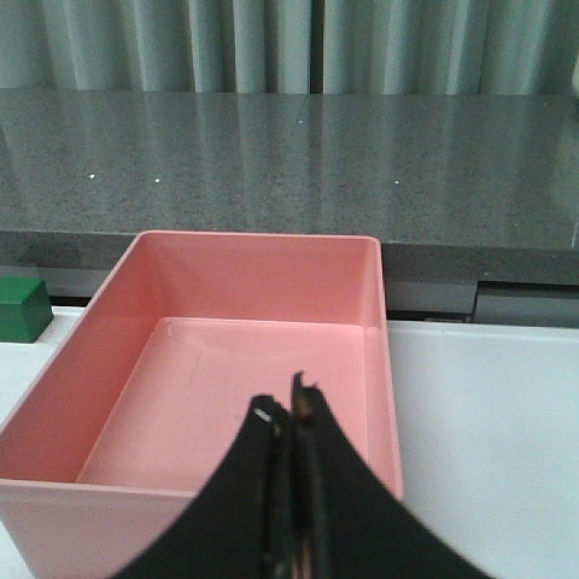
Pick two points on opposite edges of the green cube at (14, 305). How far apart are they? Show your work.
Physical span ≈ 6.6 cm
Edge pixels: (14, 278), (14, 341)
Span in the image = 341 - 278 = 63 px
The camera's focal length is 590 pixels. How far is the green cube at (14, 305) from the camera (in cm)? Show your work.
Depth = focal length × physical span / span in the image = 590 × 6.6 / 63 = 61.8 cm
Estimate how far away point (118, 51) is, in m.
1.193
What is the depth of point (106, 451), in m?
0.475
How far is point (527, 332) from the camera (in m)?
0.610
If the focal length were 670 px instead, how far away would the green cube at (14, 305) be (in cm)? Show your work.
Depth = focal length × physical span / span in the image = 670 × 6.6 / 63 = 70.2 cm
